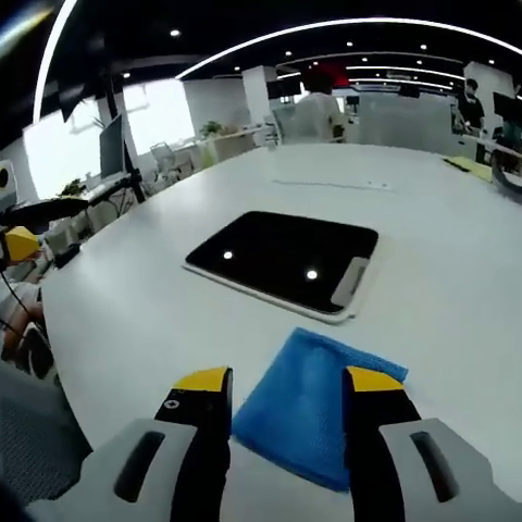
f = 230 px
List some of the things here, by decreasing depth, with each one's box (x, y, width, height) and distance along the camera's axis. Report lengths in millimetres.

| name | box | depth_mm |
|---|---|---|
| green potted plant | [200, 121, 23, 18] | 3565 |
| gray mesh chair | [150, 142, 44, 39] | 3333 |
| computer monitor | [266, 78, 35, 22] | 2931 |
| gray mesh chair | [272, 104, 24, 41] | 1671 |
| computer monitor | [99, 114, 27, 64] | 617 |
| black tablet | [186, 211, 192, 103] | 248 |
| blue cloth | [232, 328, 176, 164] | 107 |

